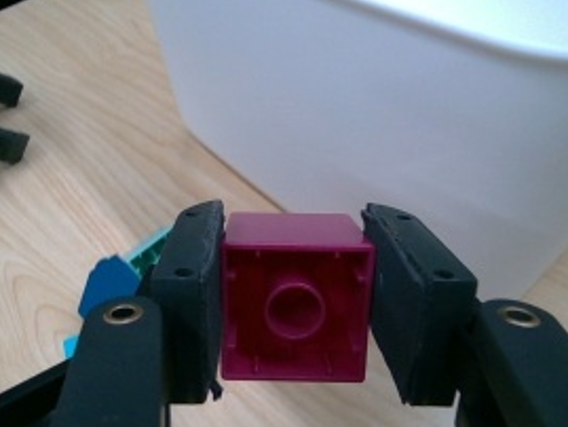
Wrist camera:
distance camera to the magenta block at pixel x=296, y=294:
0.098 m
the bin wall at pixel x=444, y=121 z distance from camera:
0.141 m
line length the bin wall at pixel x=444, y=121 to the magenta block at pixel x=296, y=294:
0.077 m
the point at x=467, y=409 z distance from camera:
0.072 m
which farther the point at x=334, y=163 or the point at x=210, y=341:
the point at x=334, y=163
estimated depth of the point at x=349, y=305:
0.098 m
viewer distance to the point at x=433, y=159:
0.155 m
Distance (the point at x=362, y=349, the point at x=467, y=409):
0.028 m
